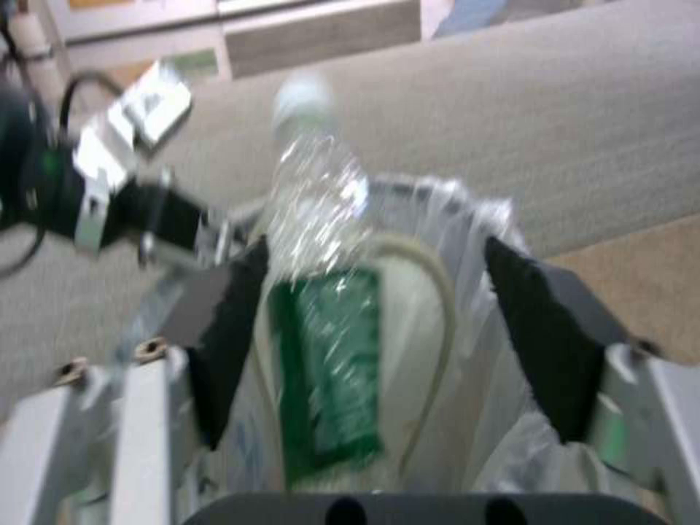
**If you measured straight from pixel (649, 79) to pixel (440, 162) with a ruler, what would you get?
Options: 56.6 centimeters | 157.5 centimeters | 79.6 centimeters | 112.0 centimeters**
112.0 centimeters

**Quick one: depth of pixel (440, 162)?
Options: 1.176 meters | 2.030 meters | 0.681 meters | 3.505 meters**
1.176 meters

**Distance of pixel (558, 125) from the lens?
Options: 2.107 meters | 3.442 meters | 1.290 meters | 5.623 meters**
1.290 meters

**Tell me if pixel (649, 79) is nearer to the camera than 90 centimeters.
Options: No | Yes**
No

